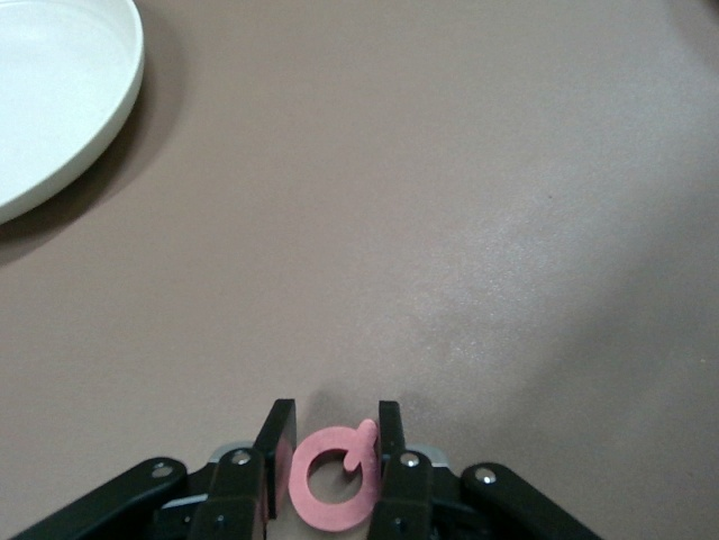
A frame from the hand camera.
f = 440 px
How far away from the viewer does the spot at (440, 119) sit, in inches? No need to be exact. Digits only.
9
Where along the depth axis is the spot at (479, 263), counting from the camera, in inches? No need to be exact. Digits only.
8
Range to the spot at (8, 239), in inches? No need to be exact. Digits only.
8
